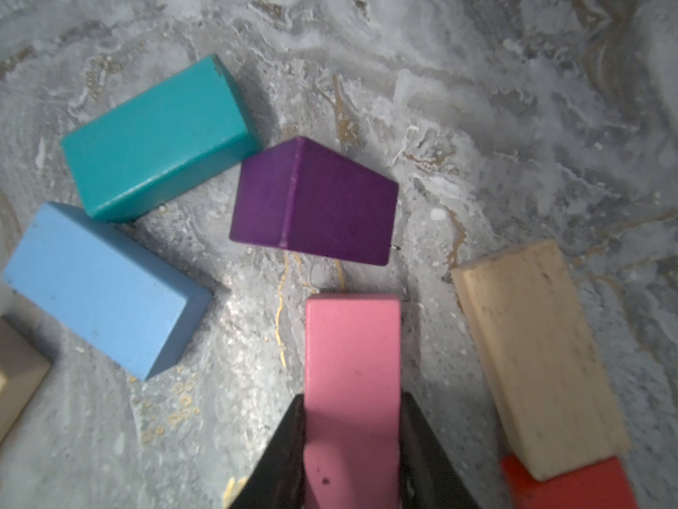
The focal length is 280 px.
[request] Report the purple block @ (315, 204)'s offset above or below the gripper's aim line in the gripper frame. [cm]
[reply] The up/down offset of the purple block @ (315, 204) from the tool axis, in the gripper's frame, is 6.3 centimetres up.
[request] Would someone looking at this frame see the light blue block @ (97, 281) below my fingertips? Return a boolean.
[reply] False.
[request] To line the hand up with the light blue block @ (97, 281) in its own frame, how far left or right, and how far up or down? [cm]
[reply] The alignment correction needed for the light blue block @ (97, 281) in the tool frame is 7.9 centimetres left and 4.1 centimetres up.
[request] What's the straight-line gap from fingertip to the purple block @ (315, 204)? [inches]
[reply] From the fingertips, the distance to the purple block @ (315, 204) comes to 2.6 inches.
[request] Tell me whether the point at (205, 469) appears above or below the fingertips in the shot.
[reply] In the shot, the point at (205, 469) is below the fingertips.
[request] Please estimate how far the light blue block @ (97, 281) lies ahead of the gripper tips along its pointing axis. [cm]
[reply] The forward distance from the fingertips along the gripper's axis to the light blue block @ (97, 281) is 1.0 centimetres.
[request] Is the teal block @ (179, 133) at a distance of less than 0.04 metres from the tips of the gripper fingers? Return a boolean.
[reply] False
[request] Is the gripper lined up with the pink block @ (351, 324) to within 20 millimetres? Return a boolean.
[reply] False
